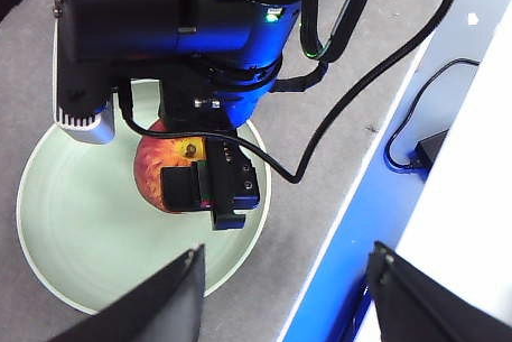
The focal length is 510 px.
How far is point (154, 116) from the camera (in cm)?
44.9
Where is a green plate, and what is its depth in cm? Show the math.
Location: (94, 240)
Endpoints: (17, 192), (246, 255)
Size in pixels = √((246 - 17)² + (255 - 192)²) = 238 px
True size ≈ 18.9 cm
Distance = focal length · true size / size in pixels = 510 · 18.9 / 238 = 40.5 cm
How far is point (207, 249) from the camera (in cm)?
40.6
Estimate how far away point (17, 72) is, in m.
0.48
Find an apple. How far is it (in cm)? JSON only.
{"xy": [157, 154], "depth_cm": 35.7}
